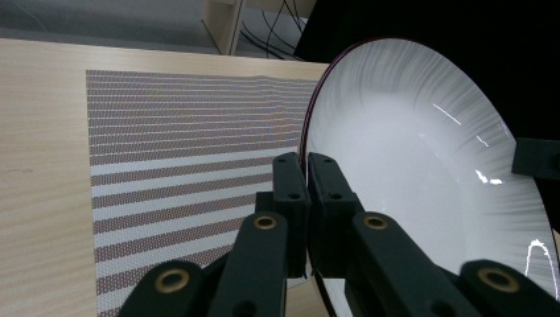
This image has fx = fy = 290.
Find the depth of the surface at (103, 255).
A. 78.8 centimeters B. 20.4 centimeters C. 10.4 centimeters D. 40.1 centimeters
B
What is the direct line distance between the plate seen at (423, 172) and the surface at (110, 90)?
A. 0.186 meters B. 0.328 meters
B
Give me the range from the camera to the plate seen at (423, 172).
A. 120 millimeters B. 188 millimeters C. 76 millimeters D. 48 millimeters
B
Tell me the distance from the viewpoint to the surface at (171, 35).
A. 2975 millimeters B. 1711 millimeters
B
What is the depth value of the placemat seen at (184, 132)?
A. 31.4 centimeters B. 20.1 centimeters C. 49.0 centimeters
A
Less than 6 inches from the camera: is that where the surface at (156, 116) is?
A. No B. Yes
A
